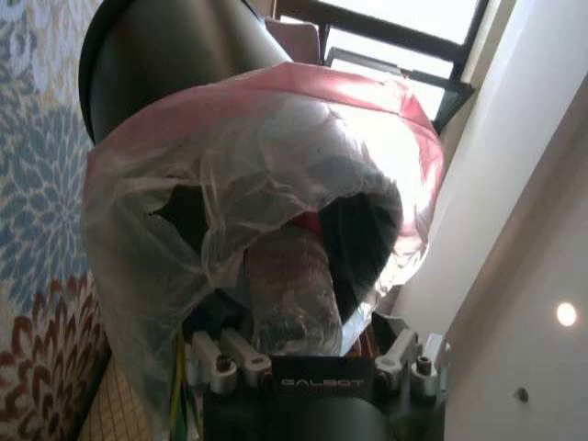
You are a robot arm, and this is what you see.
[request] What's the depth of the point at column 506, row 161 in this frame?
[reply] 216.0 cm
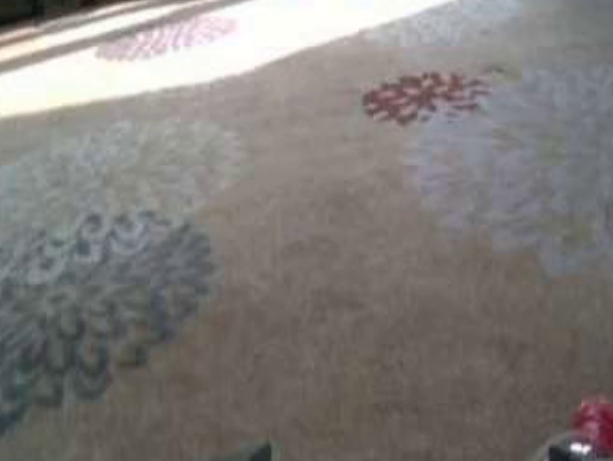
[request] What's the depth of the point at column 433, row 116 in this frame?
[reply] 88.8 cm
